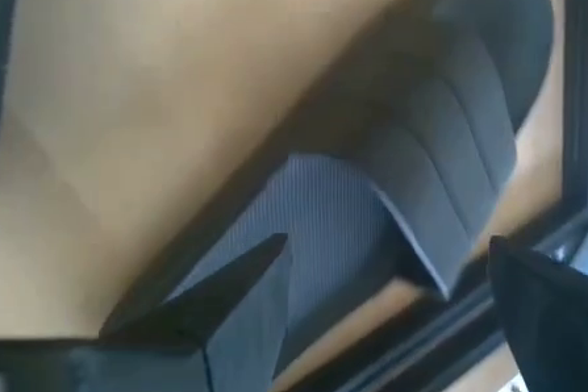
How far forward must the end effector still travel before its fingertips come level with the black slide at (358, 208) (mm)? No need to be exact. Reply in plain English. Answer: In the pointing direction, the distance still to close between the jaws and the black slide at (358, 208) is 81 mm.
How far should the hand move laterally to line up with the black slide at (358, 208) (mm)? No need to be exact. Reply in plain English. Answer: Compared with the fingertips, the black slide at (358, 208) sits off to the side by 6 mm to the left.
